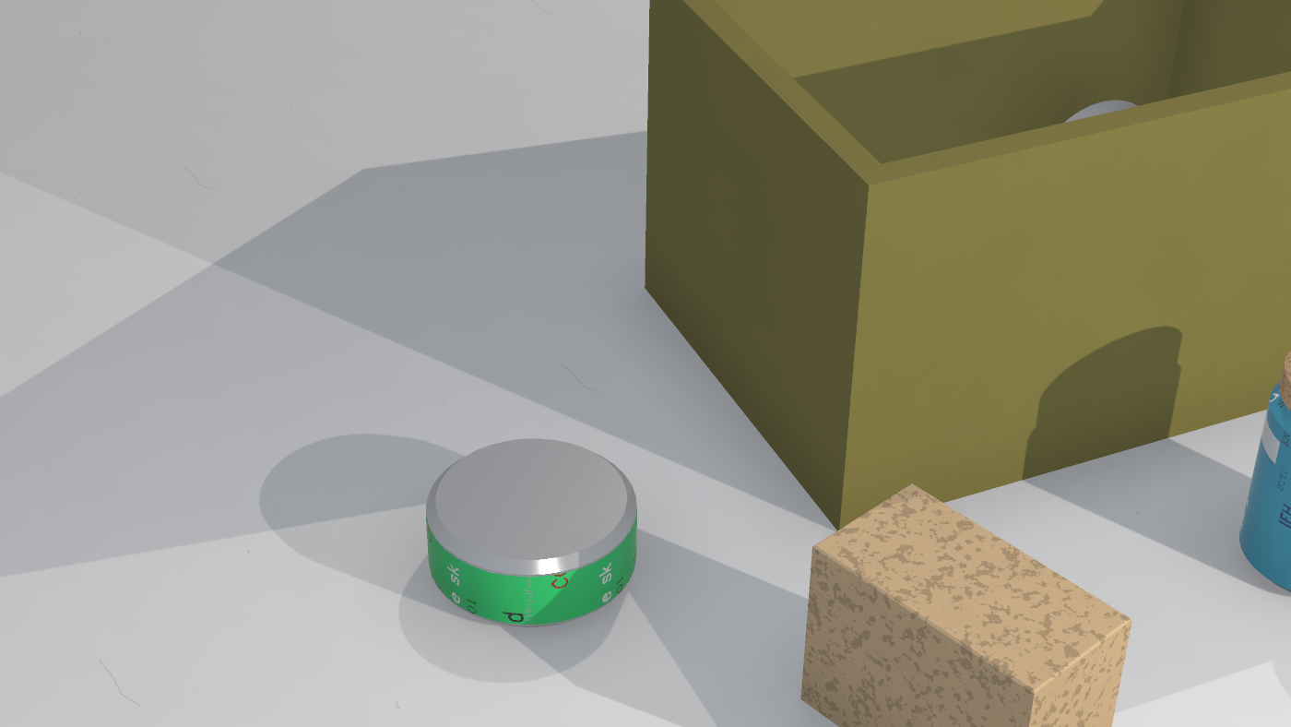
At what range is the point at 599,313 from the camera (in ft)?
3.455

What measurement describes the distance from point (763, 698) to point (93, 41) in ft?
2.108

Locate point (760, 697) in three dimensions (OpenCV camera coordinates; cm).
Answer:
(4.4, 12.8, 84.5)

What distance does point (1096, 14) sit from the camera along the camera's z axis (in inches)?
42.50

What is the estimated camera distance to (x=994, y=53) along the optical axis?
106.6 centimetres

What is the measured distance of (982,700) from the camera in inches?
29.93

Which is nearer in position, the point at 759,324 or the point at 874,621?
the point at 874,621

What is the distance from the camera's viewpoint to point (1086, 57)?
109.2 cm

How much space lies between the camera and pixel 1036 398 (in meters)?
0.929

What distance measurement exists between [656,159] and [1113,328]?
22.8 centimetres

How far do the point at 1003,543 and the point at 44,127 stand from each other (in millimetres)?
629

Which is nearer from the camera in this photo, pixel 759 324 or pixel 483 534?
pixel 483 534

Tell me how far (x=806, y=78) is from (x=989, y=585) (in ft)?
1.074

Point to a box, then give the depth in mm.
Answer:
(952, 628), 762 mm

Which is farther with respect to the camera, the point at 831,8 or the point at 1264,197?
the point at 831,8

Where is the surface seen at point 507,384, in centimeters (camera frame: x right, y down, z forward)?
(-6.3, 0.9, 100.6)

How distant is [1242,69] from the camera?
42.06 inches

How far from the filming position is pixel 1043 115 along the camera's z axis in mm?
1102
